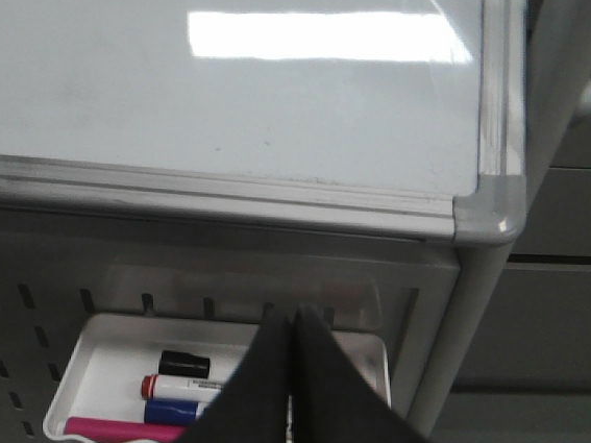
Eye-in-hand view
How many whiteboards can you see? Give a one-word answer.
One
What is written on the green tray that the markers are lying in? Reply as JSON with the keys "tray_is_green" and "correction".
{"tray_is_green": false, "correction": "The tray holding the markers is white, not green."}
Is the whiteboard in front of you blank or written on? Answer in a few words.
Blank, with no writing visible.
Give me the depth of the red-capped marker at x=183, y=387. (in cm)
31.9cm.
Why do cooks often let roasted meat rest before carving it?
Resting helps the meat keep more of its juices when it is cut.
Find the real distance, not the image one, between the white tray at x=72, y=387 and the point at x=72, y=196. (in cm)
15.5cm.
